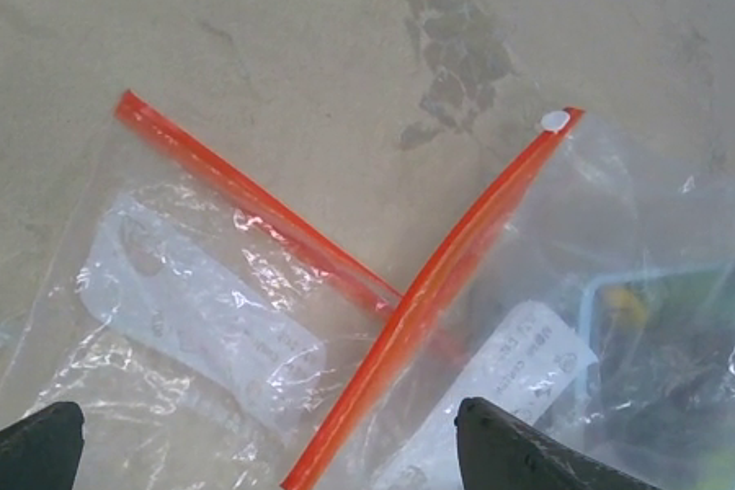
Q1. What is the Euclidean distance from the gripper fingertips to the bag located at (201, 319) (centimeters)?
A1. The Euclidean distance from the gripper fingertips to the bag located at (201, 319) is 14.3 centimeters.

